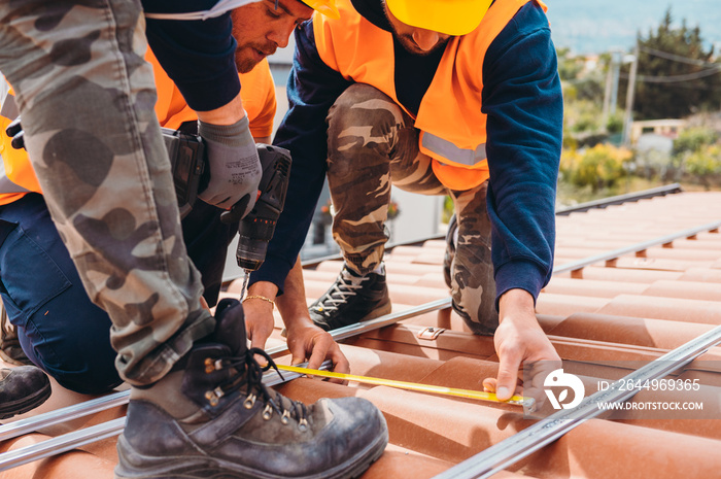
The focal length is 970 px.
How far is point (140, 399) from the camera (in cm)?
121.6
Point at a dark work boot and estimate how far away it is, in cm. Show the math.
Pixel: (351, 300)
Endpoints: (311, 318), (386, 285)
Apparent span = √((386 - 311)² + (318 - 285)²) = 82 px
Physical span ≈ 17.3 cm
Depth = focal length · physical span / apparent span = 970 · 17.3 / 82 = 204.6 cm
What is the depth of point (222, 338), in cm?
122.7
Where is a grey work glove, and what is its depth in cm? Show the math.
Pixel: (231, 165)
Endpoints: (226, 126), (242, 215)
Apparent span = √((242 - 226)² + (215 - 126)²) = 90 px
Physical span ≈ 13.4 cm
Depth = focal length · physical span / apparent span = 970 · 13.4 / 90 = 144.4 cm
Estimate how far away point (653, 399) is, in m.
1.405
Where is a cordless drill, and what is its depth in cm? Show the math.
Pixel: (265, 202)
Endpoints: (162, 130), (273, 227)
Apparent span = √((273 - 162)² + (227 - 130)²) = 147 px
Physical span ≈ 24.4 cm
Depth = focal length · physical span / apparent span = 970 · 24.4 / 147 = 161.0 cm
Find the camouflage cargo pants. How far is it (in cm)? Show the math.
Pixel: (400, 164)
Endpoints: (332, 108), (496, 324)
Apparent span = √((496 - 332)² + (324 - 108)²) = 271 px
Physical span ≈ 55.5 cm
Depth = focal length · physical span / apparent span = 970 · 55.5 / 271 = 198.7 cm
